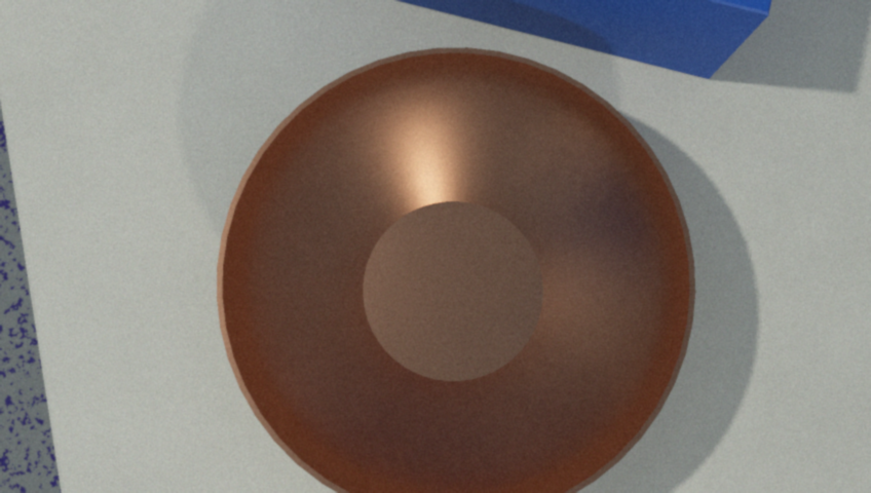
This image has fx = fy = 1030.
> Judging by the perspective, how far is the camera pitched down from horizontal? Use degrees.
83 degrees
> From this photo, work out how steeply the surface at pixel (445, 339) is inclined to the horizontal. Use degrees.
0 degrees
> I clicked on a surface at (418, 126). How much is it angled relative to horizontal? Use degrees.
44 degrees
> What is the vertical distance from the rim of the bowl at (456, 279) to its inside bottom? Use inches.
1.9 inches
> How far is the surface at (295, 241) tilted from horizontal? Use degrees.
43 degrees
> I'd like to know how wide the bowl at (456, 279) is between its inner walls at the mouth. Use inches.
6.6 inches
